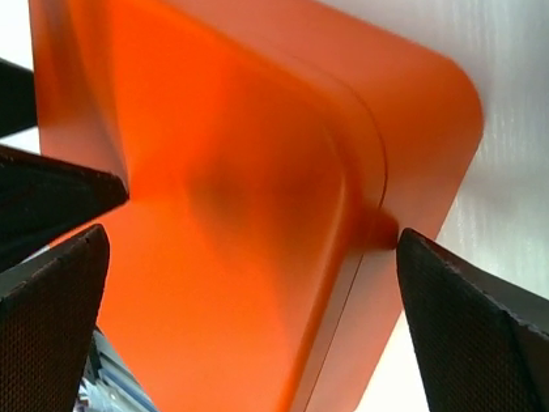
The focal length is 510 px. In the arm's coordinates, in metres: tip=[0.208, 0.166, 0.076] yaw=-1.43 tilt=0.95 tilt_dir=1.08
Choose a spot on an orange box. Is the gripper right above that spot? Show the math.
Orange box: pixel (280, 132)
Spot straight below the gripper: (251, 236)
Error right in the image ≈ 0.013 m
Error up in the image ≈ 0.035 m
Image right, in the arm's axes = (cos(yaw), sin(yaw)) = (cos(-1.43), sin(-1.43)) = (0.140, -0.990)
Image up, in the arm's axes = (-sin(yaw), cos(yaw)) = (0.990, 0.140)
Move = error right * image right + error up * image up = 0.013 * (0.140, -0.990) + 0.035 * (0.990, 0.140) = (0.036, -0.008) m
New position = tip + move = (0.208, 0.166) + (0.036, -0.008) = (0.244, 0.158) m
Length of the move = sqrt(0.036^2 + (-0.008)^2) = 0.037 m
Lined up (within 0.02 m)? 0.037 >= 0.02, so no
